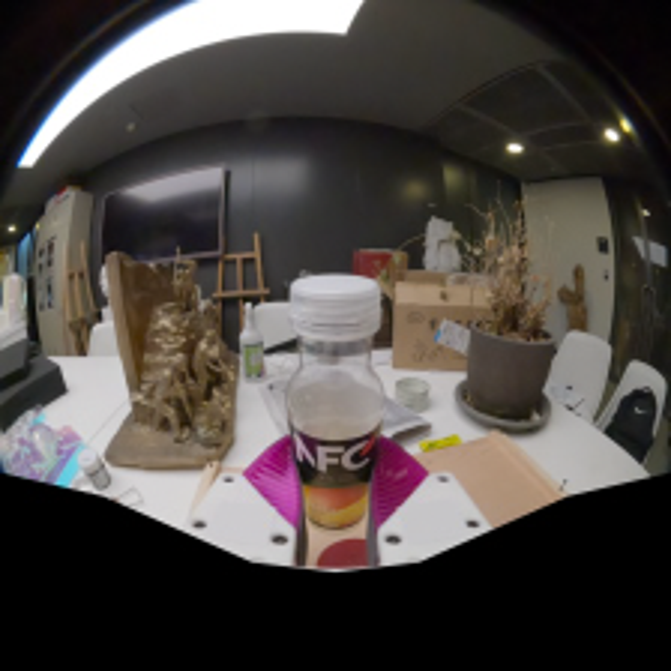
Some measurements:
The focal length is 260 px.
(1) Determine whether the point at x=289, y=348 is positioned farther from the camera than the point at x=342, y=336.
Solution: yes
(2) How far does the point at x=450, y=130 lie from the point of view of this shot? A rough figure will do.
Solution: 7 ft
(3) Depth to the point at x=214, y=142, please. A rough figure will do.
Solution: 6 ft
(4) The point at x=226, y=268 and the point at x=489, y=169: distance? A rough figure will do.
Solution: 12 ft
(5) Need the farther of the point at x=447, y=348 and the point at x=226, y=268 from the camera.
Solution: the point at x=226, y=268
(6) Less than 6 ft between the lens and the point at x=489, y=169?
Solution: no
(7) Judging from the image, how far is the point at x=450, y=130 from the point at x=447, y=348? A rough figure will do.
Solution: 9 ft
